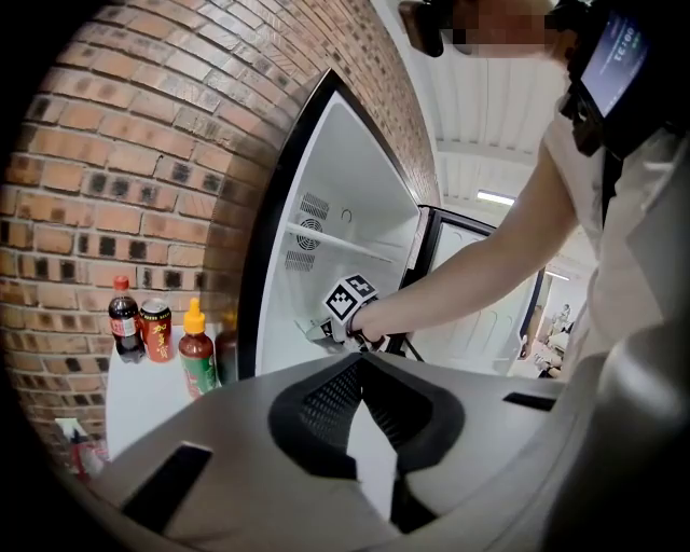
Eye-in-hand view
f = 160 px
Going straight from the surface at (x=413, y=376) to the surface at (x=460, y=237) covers 44.3 centimeters.
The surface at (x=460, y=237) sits 39.5 centimeters from the camera.
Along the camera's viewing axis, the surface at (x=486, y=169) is 167.2 centimeters out.
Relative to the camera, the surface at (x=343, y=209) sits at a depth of 47.2 centimeters.
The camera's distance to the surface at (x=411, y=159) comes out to 108.6 centimeters.
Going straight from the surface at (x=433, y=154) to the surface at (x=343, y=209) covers 183.4 centimeters.
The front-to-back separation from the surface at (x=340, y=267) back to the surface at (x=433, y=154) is 98.4 centimeters.
